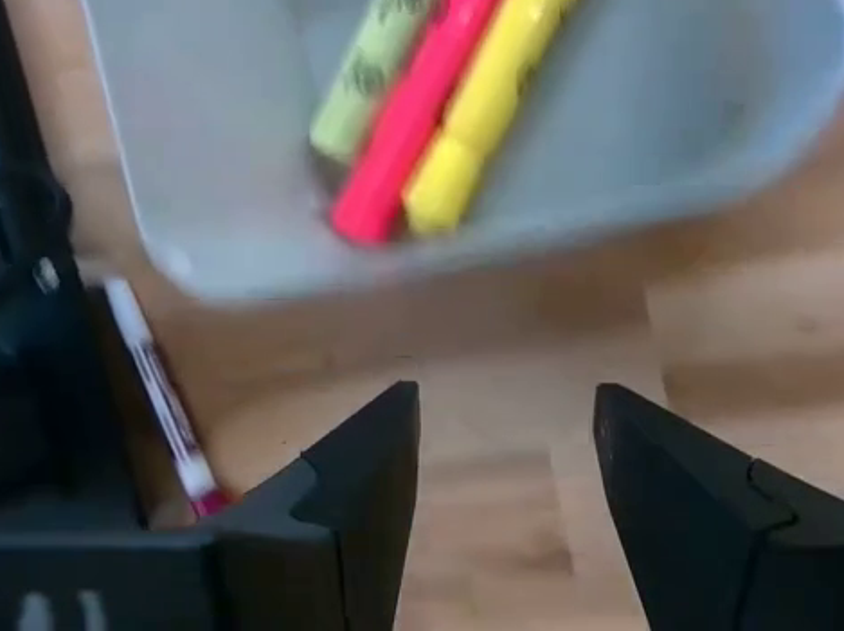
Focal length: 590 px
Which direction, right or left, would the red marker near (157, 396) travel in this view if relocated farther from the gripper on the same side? left
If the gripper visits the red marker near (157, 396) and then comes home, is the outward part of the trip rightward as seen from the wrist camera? no
